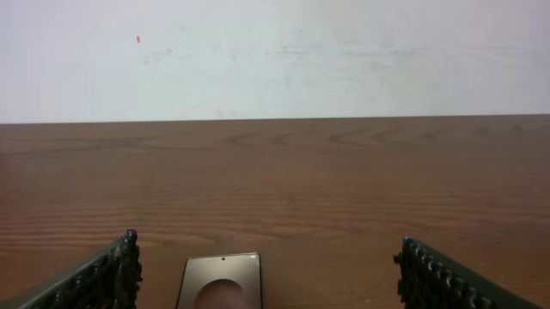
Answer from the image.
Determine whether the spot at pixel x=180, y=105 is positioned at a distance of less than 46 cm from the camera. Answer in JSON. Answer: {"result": false}
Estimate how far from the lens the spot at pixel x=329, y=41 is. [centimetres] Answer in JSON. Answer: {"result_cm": 56.4}
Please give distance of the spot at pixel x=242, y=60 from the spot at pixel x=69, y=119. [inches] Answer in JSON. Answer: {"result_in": 15.3}
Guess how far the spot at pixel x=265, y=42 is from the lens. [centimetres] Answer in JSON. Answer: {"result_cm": 55.0}
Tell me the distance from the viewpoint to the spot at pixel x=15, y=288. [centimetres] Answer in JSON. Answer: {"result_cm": 26.1}
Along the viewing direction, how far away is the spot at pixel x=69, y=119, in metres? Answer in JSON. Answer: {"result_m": 0.583}
